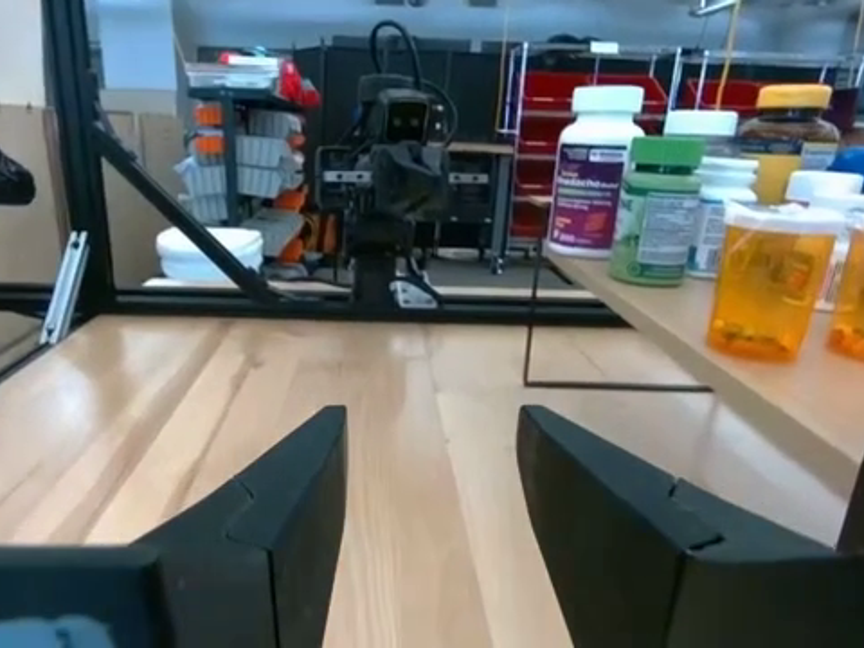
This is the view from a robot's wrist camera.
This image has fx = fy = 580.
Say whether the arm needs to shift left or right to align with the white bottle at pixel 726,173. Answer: right
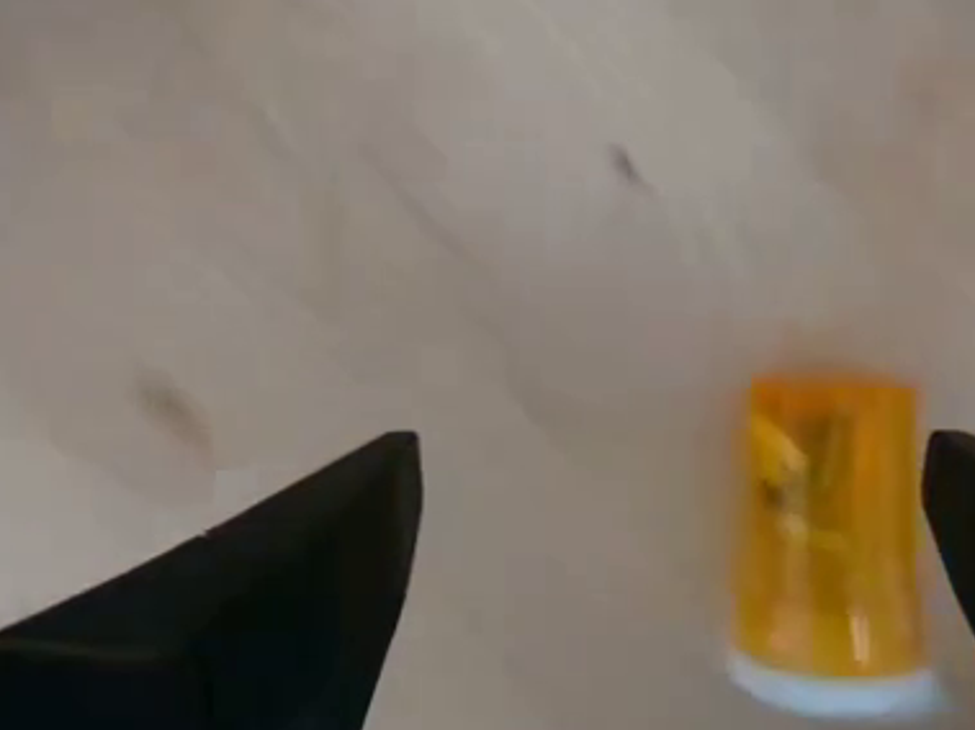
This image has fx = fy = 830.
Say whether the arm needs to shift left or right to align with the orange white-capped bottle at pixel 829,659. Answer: right
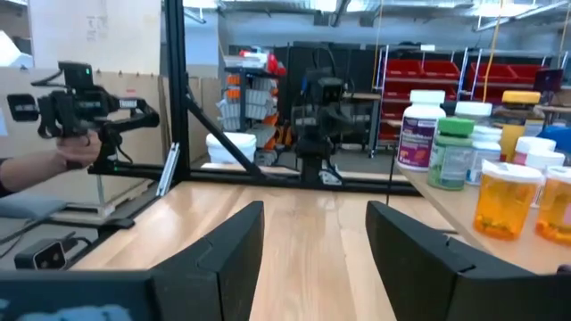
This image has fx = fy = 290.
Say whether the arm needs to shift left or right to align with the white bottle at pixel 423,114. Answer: right
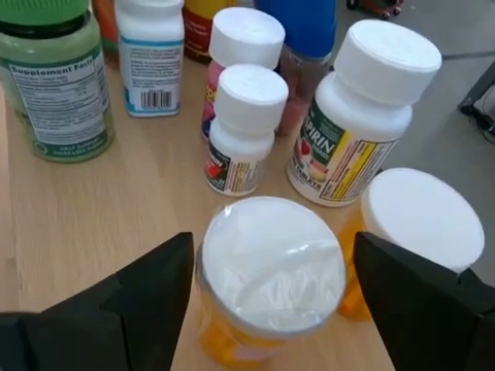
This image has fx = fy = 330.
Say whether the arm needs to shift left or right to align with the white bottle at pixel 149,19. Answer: left
